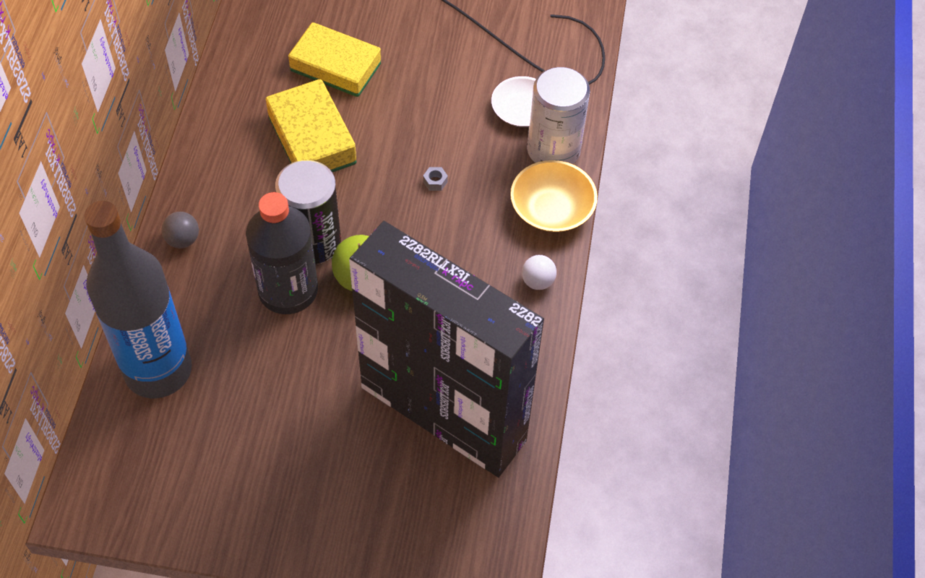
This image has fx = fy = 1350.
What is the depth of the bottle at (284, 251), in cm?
143.6
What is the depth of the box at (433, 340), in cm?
137.5
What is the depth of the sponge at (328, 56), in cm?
170.8
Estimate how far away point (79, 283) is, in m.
1.94
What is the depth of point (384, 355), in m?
1.38
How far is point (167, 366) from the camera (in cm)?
143.3
